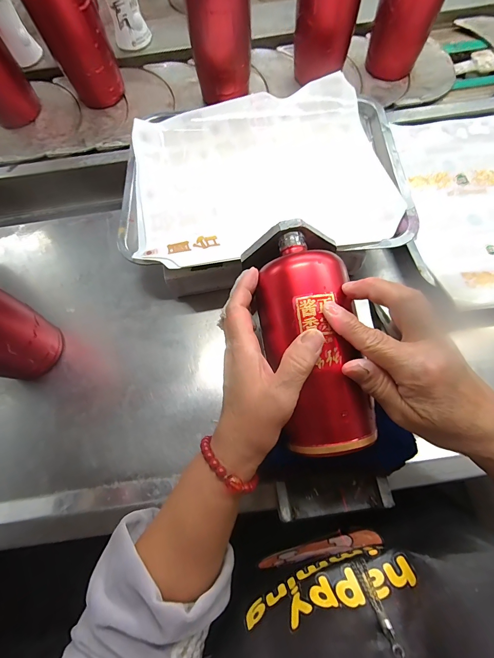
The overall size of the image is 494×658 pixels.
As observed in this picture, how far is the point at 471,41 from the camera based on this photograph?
20.79 inches

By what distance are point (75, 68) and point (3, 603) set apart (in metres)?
0.987

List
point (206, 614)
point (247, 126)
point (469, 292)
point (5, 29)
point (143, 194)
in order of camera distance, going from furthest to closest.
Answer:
point (5, 29)
point (247, 126)
point (143, 194)
point (469, 292)
point (206, 614)

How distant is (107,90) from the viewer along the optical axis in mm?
503

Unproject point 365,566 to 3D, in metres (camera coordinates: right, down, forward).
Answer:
(0.085, 0.170, 0.226)

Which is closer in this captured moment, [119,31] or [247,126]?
[247,126]

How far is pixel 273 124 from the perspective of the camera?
1.464 ft

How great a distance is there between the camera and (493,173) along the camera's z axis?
45.5 cm

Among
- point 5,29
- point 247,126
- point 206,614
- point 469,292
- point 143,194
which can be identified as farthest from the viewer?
point 5,29

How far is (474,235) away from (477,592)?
1.312ft

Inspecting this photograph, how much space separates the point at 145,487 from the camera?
1.086 ft

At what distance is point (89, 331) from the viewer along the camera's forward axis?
0.410 metres

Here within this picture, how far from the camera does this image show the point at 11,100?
0.486 metres

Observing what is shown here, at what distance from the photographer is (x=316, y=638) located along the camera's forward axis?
18.5 cm

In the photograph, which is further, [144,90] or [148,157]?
[144,90]

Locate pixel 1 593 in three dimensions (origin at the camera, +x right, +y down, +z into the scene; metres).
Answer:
(-0.499, 0.538, 0.647)

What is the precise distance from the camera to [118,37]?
52.9 centimetres

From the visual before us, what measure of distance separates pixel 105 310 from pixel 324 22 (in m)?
0.491

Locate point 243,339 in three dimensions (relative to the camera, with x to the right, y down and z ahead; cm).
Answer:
(-0.3, 0.8, 24.4)

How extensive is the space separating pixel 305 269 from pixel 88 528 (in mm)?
327

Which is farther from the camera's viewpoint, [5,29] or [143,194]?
[5,29]

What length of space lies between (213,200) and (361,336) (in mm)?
280

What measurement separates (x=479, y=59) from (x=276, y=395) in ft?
2.286
